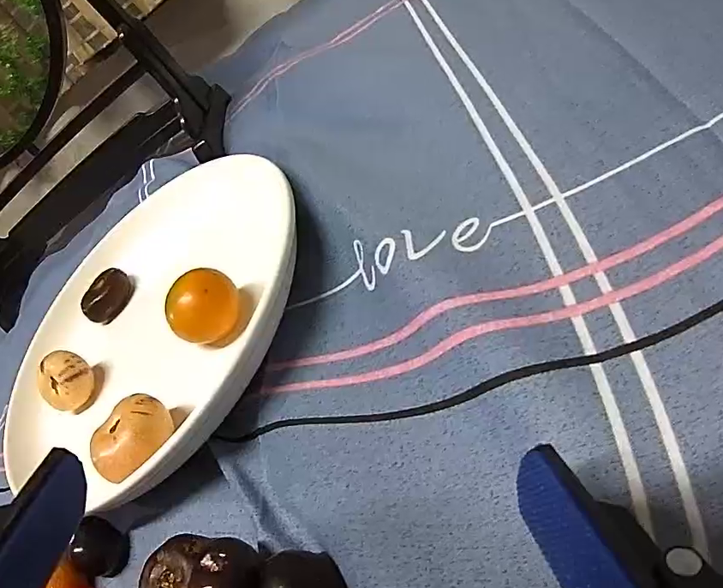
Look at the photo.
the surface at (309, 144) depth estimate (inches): 13.0
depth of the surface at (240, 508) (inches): 7.9
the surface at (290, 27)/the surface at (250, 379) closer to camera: surface at (250, 379)
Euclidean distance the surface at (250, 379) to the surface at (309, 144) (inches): 6.8
